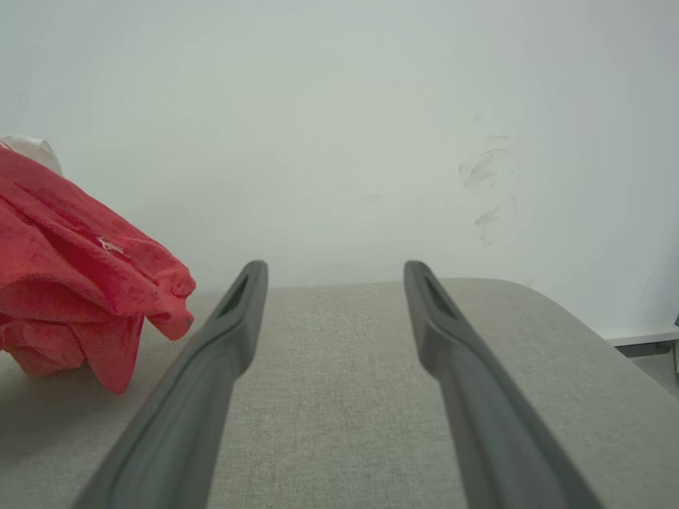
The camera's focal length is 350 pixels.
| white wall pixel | (339,127) |
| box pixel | Not found. |
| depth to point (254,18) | 490 millimetres. |
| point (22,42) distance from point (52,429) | 563 millimetres. |
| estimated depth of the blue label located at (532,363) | Not visible. |
